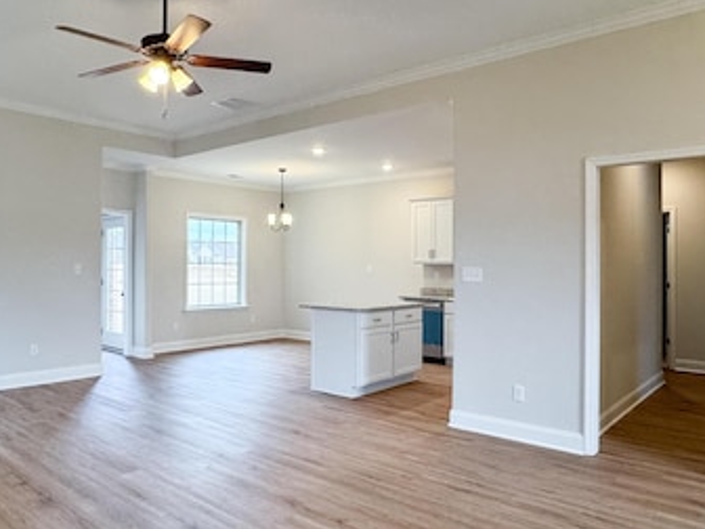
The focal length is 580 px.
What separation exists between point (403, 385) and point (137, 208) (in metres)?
4.51

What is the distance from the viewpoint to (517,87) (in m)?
4.50

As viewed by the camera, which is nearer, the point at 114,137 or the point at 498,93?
the point at 498,93

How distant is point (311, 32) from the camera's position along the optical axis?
13.5 ft

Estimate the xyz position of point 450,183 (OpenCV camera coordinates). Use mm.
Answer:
(1374, -1190, 8611)

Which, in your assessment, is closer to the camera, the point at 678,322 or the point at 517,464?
the point at 517,464

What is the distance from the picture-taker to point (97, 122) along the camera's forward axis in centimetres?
637

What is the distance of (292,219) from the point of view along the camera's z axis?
10.2 m

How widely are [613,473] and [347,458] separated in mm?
1674

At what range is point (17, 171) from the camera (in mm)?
5711

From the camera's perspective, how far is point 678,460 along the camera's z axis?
13.8ft

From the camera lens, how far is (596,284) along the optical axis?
4217mm

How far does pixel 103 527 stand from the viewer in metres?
2.85

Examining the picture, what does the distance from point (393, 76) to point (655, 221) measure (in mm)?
3442

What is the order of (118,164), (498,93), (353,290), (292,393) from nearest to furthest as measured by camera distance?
(498,93) < (292,393) < (118,164) < (353,290)

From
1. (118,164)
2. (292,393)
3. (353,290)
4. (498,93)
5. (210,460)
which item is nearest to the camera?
(210,460)

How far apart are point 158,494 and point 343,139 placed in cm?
425

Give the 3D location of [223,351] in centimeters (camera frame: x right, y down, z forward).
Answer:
(-195, 128, 857)

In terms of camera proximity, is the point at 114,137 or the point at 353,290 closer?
the point at 114,137

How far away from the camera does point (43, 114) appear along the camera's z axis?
589cm

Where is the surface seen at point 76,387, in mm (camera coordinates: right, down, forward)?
(-2901, 1279, 5880)

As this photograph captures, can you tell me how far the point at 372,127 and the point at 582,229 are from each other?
7.99 feet

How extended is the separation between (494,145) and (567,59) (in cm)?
77
